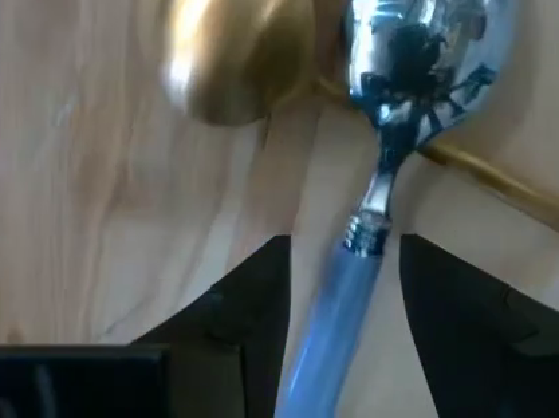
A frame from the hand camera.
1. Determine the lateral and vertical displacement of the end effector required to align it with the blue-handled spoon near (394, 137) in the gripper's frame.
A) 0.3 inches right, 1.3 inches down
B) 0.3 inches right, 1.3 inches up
B
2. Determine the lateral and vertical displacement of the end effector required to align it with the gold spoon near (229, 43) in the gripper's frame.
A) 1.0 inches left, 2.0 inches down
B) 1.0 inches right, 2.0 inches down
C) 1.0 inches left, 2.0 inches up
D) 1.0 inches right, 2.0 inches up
C
